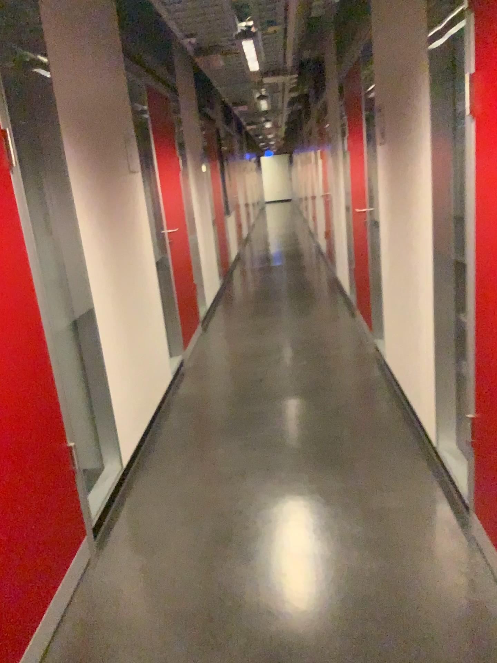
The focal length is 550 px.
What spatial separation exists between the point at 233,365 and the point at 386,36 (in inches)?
95.1

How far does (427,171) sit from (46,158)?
5.17ft

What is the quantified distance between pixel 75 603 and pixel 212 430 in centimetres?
137

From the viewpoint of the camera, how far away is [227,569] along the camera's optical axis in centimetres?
205

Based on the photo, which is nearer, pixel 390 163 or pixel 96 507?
pixel 96 507

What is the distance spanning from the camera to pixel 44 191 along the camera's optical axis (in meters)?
2.34

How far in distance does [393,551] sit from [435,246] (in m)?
1.23

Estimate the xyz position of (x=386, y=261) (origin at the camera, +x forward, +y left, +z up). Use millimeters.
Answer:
(3441, -858, 388)

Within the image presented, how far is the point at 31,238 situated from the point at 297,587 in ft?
5.16

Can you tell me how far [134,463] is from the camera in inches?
115

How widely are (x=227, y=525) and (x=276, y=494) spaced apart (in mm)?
295

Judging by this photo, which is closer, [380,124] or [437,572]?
[437,572]

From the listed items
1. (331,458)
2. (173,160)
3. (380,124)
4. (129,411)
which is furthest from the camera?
(173,160)

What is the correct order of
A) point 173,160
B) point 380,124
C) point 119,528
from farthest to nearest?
point 173,160 → point 380,124 → point 119,528

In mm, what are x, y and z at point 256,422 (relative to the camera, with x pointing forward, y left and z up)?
(3256, -52, -574)

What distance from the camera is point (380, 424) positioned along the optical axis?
9.96 feet

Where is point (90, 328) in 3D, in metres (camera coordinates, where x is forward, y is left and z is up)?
(2.55, 0.72, -0.02)

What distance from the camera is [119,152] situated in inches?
122

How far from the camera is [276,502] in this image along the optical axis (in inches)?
95.8

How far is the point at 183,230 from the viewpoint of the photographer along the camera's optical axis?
4816mm

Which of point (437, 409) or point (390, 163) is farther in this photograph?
point (390, 163)

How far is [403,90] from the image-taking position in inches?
101

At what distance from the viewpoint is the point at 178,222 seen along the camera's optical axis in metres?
4.66
